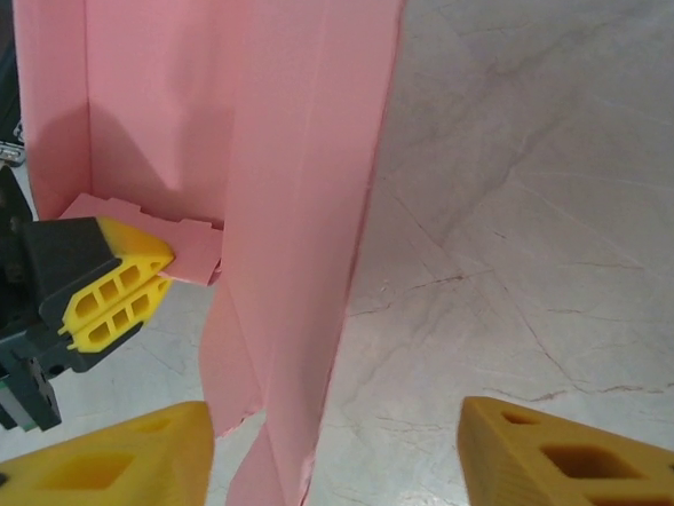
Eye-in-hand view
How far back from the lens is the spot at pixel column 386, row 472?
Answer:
Approximately 20 centimeters.
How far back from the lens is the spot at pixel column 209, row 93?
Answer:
Approximately 22 centimeters.
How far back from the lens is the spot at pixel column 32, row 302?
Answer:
Approximately 18 centimeters.
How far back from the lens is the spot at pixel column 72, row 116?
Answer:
Approximately 22 centimeters.
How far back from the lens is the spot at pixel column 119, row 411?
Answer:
Approximately 36 centimeters.
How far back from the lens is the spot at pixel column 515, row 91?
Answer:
Approximately 17 centimeters.
